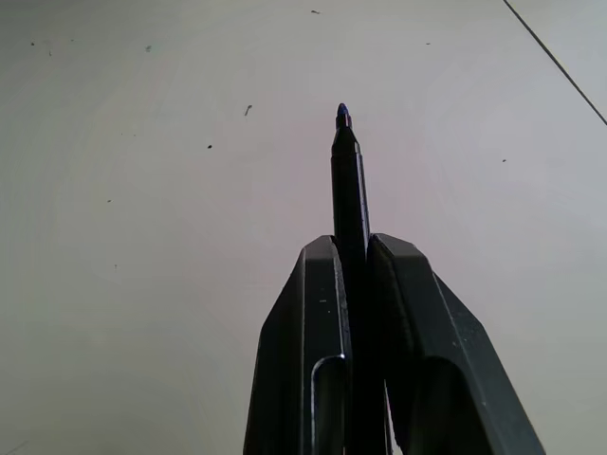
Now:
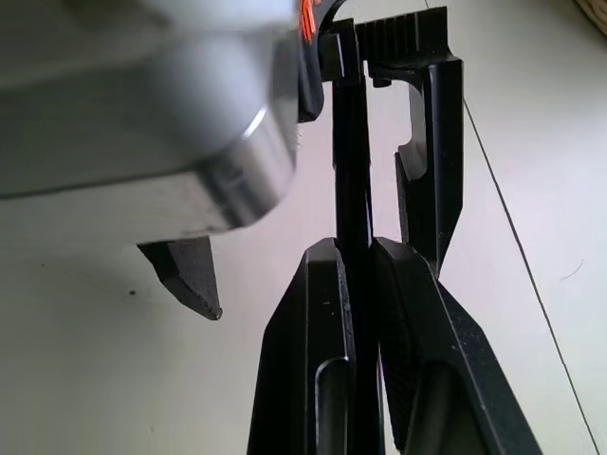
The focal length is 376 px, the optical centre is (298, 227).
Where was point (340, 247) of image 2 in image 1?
on the gripper
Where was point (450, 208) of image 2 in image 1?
moved
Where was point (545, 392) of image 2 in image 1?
[588, 168]
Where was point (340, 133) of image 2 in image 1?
moved
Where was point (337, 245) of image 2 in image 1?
on the gripper
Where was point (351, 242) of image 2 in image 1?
on the gripper
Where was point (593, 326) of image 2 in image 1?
out of view
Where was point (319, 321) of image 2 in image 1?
on the gripper
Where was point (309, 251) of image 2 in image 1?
on the gripper
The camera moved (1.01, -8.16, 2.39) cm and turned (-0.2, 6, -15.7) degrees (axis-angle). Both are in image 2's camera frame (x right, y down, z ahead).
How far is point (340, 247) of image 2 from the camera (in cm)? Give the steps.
In image 1: it moves with the camera, so can't triangulate
Depth ≈ 9.3 cm
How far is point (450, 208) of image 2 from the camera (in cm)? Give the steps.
In image 1: it moved, so can't triangulate
Depth ≈ 10.3 cm
